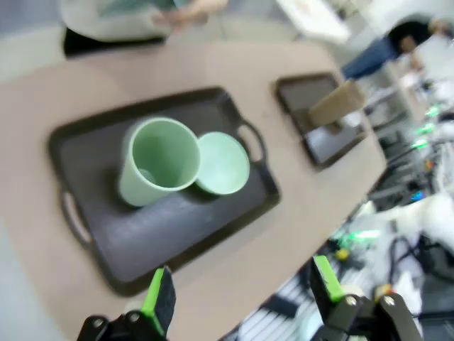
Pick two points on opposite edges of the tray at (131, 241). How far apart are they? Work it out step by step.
Actual span ≈ 28.4 cm
Edge pixels: (119, 108), (206, 247)
Apparent span = √((206 − 119)² + (247 − 108)²) = 164 px
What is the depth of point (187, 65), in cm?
53.9
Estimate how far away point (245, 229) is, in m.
0.503
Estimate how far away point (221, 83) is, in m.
0.576
